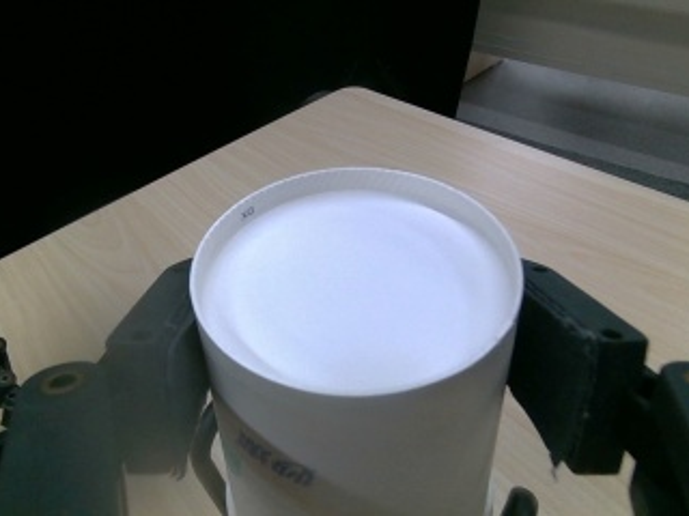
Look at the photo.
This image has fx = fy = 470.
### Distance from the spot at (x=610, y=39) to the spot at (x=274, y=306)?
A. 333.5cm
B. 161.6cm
B

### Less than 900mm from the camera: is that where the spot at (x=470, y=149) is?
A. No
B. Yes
B

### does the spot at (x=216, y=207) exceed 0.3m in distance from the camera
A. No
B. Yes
B

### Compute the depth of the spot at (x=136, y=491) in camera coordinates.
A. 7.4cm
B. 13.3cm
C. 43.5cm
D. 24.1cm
D

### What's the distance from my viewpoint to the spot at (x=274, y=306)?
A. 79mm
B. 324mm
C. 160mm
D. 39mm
A

